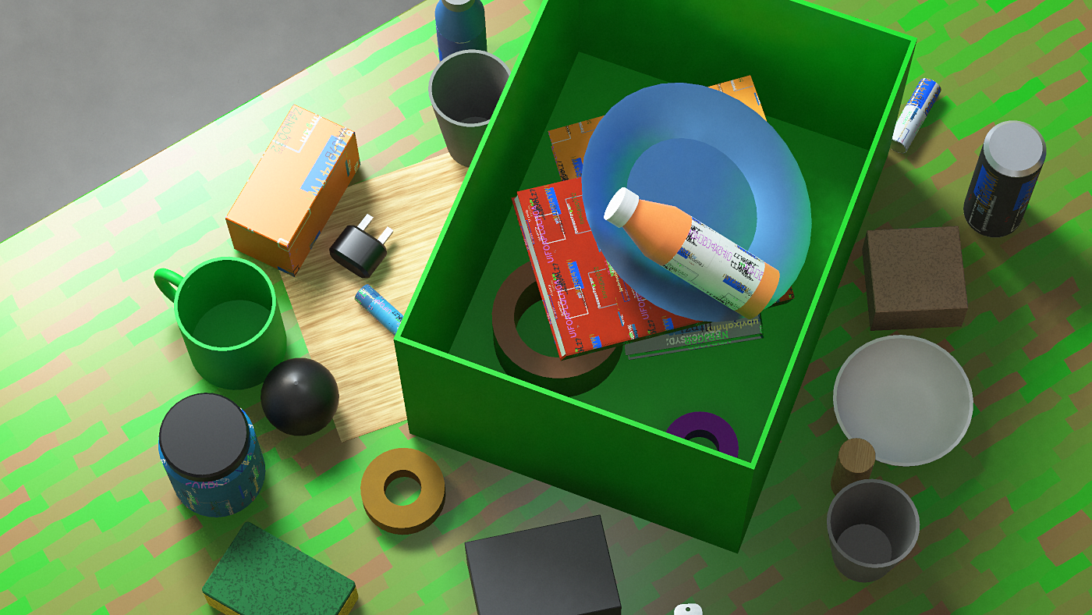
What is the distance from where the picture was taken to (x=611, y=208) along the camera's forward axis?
6.950 feet

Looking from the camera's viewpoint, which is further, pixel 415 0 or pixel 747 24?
pixel 415 0

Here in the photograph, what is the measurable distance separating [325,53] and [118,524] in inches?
47.27

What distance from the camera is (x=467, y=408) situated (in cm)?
217.0

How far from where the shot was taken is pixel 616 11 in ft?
7.637

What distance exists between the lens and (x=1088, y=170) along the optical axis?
2.377 m

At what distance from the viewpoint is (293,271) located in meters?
2.333

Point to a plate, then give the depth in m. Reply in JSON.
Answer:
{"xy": [699, 177], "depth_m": 2.209}

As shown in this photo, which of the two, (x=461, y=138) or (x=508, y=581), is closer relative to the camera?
(x=508, y=581)

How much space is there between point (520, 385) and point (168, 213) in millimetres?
460

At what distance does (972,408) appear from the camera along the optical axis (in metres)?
2.257

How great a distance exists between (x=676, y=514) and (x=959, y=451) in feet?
0.848

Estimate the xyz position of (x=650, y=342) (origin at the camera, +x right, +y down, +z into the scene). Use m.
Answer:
(0.089, 0.029, 2.245)

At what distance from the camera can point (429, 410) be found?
7.254ft

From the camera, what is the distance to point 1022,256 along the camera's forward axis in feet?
7.698

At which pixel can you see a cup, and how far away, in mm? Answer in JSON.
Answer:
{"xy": [871, 528], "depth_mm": 2248}

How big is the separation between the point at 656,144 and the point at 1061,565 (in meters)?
0.493

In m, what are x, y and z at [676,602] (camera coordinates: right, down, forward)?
(0.110, 0.248, 2.230)

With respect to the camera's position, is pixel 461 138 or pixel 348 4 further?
pixel 348 4
